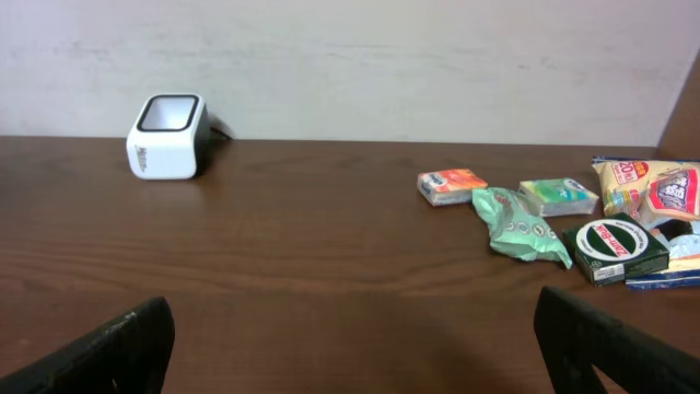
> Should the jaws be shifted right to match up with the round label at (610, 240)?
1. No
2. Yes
2
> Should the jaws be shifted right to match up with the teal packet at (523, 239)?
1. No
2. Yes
2
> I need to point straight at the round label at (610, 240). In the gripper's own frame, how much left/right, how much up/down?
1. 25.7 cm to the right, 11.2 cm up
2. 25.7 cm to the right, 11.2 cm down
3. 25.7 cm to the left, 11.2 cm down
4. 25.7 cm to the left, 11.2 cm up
2
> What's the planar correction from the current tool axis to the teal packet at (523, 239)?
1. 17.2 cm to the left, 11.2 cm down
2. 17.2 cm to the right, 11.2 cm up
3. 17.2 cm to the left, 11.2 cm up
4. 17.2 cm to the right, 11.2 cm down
4
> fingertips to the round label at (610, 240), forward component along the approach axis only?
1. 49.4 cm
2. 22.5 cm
2
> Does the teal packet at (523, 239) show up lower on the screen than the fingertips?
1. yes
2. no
2
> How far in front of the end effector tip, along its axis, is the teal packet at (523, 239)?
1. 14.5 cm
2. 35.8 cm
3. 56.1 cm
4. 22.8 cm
4
